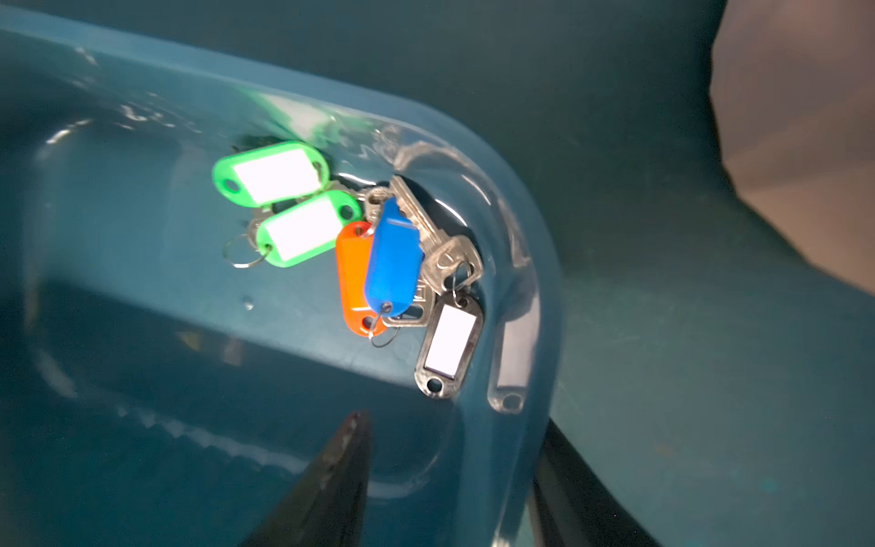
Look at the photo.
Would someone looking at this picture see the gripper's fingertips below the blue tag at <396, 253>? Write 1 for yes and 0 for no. 1
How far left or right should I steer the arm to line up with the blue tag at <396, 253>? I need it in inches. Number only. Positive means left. 0.8
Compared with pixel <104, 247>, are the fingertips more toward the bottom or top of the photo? bottom
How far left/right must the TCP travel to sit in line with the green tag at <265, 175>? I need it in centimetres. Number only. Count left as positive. 7.4
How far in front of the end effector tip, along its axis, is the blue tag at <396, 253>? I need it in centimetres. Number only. 5.4
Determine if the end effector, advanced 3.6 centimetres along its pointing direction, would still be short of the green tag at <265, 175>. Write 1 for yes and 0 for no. 1
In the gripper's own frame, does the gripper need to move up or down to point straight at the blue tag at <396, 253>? up
